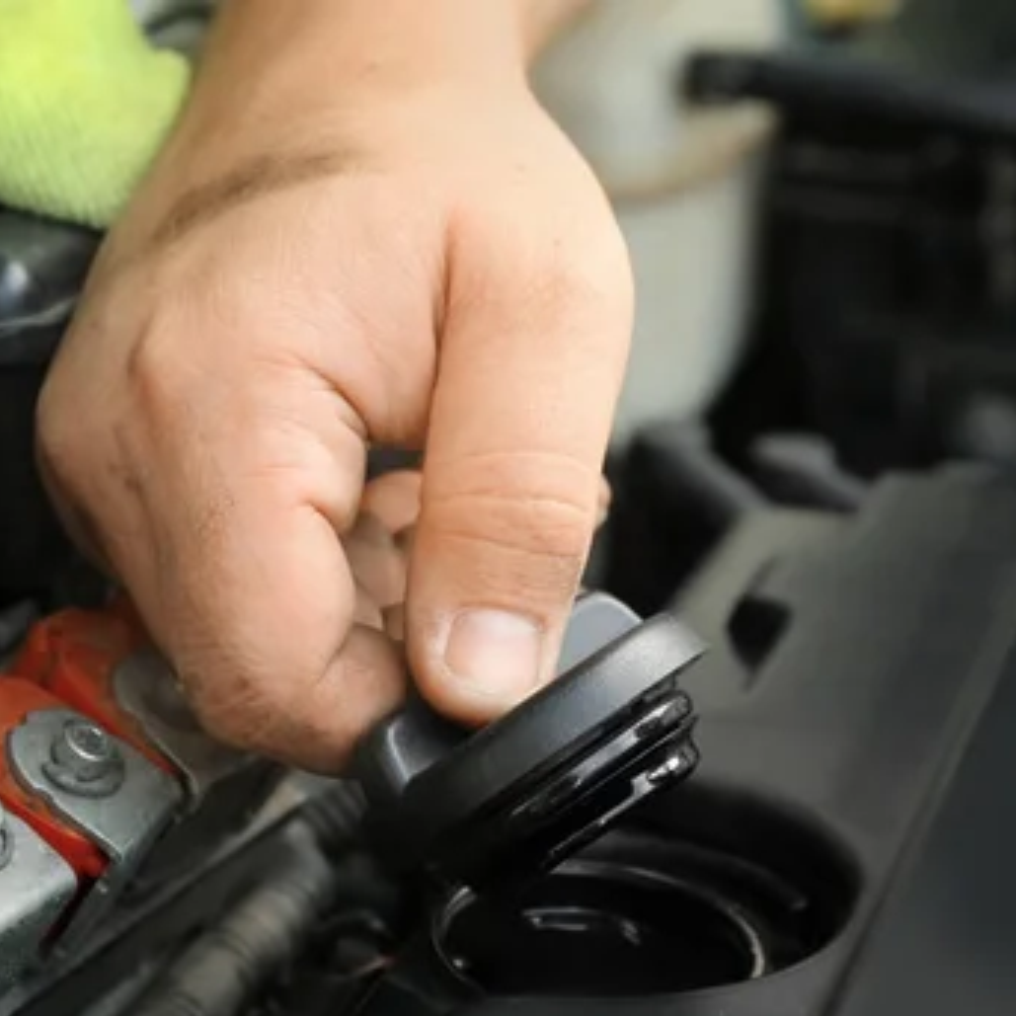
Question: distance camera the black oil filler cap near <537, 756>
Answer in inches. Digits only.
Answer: 17.7

